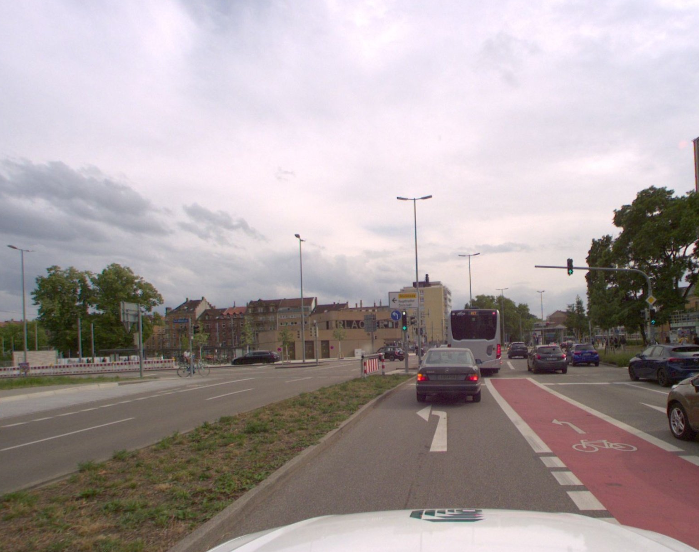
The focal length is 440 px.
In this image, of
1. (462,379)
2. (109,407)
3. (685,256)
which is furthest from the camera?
(685,256)

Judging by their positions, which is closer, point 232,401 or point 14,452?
point 14,452

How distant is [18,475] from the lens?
236 inches

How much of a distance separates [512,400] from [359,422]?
4.70 meters

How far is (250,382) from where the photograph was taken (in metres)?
20.5

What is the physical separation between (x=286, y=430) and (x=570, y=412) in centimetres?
585

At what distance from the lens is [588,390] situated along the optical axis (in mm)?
12293

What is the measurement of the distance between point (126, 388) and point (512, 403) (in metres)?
17.3

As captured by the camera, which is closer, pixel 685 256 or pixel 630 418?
pixel 630 418

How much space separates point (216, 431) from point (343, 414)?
7.80 ft

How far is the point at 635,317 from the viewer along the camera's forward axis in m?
47.2

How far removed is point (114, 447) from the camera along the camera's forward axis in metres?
7.30

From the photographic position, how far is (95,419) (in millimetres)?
11708

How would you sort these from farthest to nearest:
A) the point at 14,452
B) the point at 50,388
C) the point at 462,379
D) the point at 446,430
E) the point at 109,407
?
the point at 50,388
the point at 109,407
the point at 462,379
the point at 14,452
the point at 446,430

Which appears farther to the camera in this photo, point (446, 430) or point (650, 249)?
point (650, 249)

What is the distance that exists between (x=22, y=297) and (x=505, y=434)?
2158 inches

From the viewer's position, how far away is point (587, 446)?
18.2 feet

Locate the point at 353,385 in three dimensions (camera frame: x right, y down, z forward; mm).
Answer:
(177, 3685, 14940)

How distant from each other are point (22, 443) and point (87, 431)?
38.4 inches

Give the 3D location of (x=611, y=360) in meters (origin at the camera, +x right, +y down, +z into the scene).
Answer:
(17.06, 5.27, 25.64)

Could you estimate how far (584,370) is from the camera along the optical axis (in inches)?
841

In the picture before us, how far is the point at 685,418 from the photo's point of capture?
5629 millimetres

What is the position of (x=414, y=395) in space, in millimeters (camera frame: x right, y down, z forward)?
(1946, 3465, 12647)
